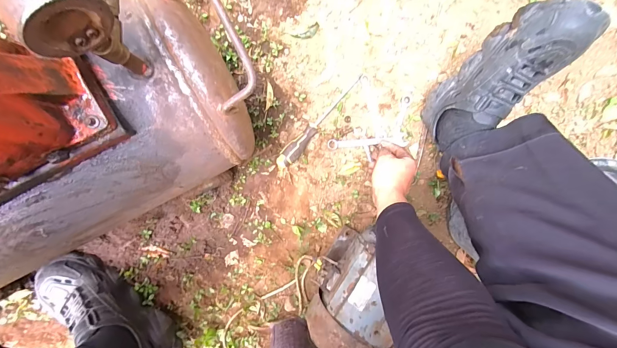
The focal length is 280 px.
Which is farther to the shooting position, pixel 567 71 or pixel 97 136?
pixel 567 71

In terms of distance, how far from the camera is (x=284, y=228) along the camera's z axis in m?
0.602

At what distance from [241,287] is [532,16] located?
0.663 meters

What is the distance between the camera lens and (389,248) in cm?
36.3

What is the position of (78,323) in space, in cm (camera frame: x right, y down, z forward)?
(-37.9, 24.6, 46.9)

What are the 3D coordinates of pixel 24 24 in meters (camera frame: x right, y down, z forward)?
(-0.145, -0.076, 0.145)

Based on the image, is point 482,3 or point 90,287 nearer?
point 90,287

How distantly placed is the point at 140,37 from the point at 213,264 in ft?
1.482

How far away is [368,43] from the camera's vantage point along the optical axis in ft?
1.877

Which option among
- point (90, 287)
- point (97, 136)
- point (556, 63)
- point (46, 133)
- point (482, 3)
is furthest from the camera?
point (482, 3)

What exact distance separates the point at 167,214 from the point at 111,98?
352 millimetres

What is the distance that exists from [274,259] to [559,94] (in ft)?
2.342

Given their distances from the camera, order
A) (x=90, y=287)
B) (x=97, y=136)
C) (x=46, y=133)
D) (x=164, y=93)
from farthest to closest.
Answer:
(x=90, y=287) → (x=164, y=93) → (x=97, y=136) → (x=46, y=133)

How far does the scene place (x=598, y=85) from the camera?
624 millimetres

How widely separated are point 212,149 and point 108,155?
9.9 cm

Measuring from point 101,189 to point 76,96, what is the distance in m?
0.105

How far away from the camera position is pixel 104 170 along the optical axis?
288 mm

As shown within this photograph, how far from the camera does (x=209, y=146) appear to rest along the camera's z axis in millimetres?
323

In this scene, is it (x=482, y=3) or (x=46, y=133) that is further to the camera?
(x=482, y=3)

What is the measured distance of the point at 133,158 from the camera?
29.4 cm

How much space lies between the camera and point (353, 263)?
0.507m

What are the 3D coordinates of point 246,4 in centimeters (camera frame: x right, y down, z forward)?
(-11.5, -31.7, 53.3)

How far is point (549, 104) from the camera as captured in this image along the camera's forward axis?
623mm
